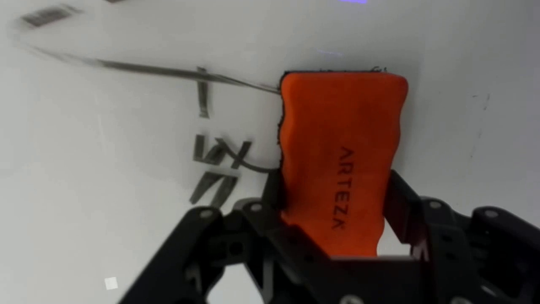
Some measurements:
Let me know the depth of the point at (220, 103). (Unit: centimeters) Use a full sentence.
The point at (220, 103) appears at a camera distance of 14.6 cm.
Let me know the depth of the point at (22, 233). (Unit: centimeters) Use a full sentence.
The point at (22, 233) appears at a camera distance of 14.6 cm.
Let me know the depth of the point at (416, 96). (Unit: centimeters) Use a full sentence.
The point at (416, 96) appears at a camera distance of 17.7 cm.
Let me know the depth of the point at (151, 43). (Unit: centimeters) Use a full sentence.
The point at (151, 43) appears at a camera distance of 12.9 cm.
Let me know the depth of the point at (38, 174). (Unit: centimeters) Use a full sentence.
The point at (38, 174) appears at a camera distance of 13.8 cm.
Let me know the depth of the point at (217, 40). (Unit: centimeters) Use a full sentence.
The point at (217, 40) appears at a camera distance of 13.5 cm.
